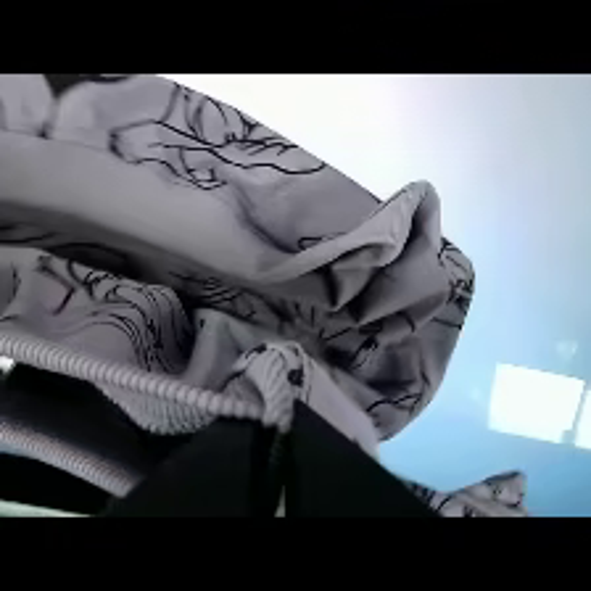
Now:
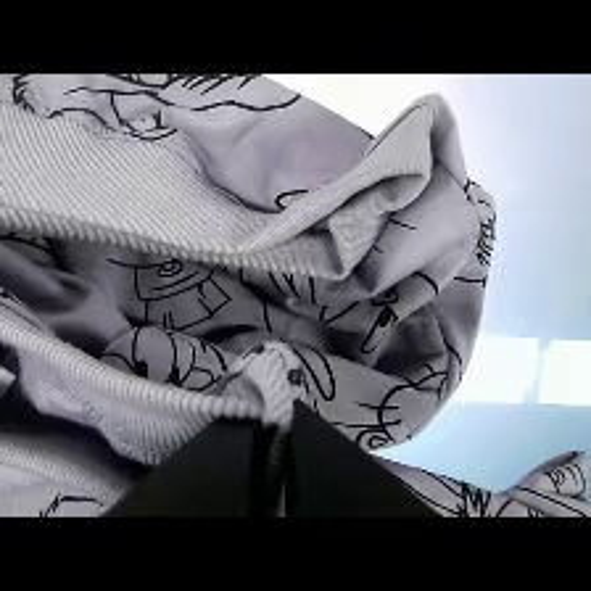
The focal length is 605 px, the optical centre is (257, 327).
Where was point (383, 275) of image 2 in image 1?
[369, 312]
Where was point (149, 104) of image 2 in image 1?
[208, 159]
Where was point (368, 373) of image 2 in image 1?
[350, 385]
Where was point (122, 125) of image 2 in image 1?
[188, 174]
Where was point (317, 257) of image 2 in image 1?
[318, 291]
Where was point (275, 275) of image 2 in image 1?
[286, 300]
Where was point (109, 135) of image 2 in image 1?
[176, 181]
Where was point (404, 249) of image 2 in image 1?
[389, 294]
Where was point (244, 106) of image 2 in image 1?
[279, 169]
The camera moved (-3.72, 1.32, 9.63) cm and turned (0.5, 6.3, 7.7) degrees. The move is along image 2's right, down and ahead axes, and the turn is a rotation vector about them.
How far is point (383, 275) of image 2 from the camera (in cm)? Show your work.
Same point in image 1: (369, 312)
Lens distortion: small
With the camera's turn undone = (369, 312) rotated by (-0.5, -6.3, -7.7) degrees = (299, 307)
Parallax in x = 299 - 383 = -84 px
Pixels from centre = 299 - 257 = 42 px
Depth = (focal length * move right - pixels from centre * move ahead) / parallax = (605 * (-3.72) - 42 * 9.63) / (-84) = (-2250.6 - 404.46) / (-84) = -2655.06 / (-84) = 31.6 cm
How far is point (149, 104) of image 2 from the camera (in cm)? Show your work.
Same point in image 1: (208, 159)
Lens distortion: small
With the camera's turn undone = (208, 159) rotated by (-0.5, -6.3, -7.7) degrees = (118, 175)
Parallax in y = 175 - 104 = 71 px
Pixels from centre = 175 - 327 = -152 px
Depth = (focal length * move down - pixels from centre * move ahead) / parallax = (605 * 1.32 - (-152) * 9.63) / 71 = (798.6 - (-1463.76)) / 71 = 2262.36 / 71 = 31.9 cm
